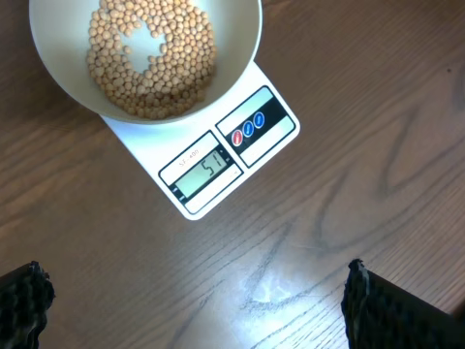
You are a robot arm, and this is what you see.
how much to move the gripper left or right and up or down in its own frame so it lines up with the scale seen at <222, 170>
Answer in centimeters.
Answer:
2 centimeters right, 6 centimeters down.
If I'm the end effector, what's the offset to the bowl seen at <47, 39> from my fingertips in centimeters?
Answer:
11 centimeters left, 6 centimeters up, 18 centimeters forward.
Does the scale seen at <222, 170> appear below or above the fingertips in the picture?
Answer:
Above.
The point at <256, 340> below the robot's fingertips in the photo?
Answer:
Yes.
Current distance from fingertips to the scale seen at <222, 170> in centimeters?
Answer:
22 centimeters.
